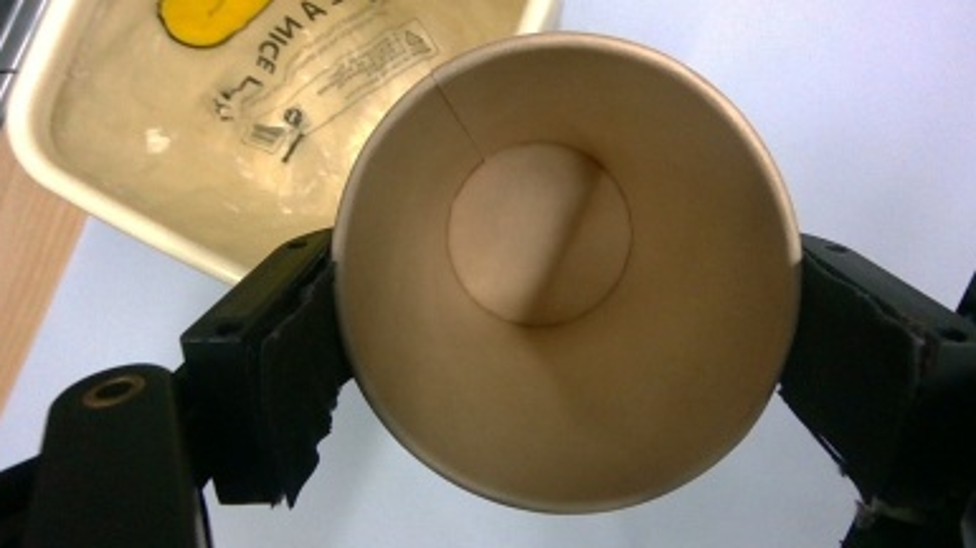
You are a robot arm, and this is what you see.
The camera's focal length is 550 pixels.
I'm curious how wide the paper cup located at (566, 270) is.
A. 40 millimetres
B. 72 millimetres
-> B.
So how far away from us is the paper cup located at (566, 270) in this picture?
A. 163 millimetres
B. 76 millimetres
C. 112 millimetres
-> A.
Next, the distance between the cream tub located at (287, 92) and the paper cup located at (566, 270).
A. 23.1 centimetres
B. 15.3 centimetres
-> A.
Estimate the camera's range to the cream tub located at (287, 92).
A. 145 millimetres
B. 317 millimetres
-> B.
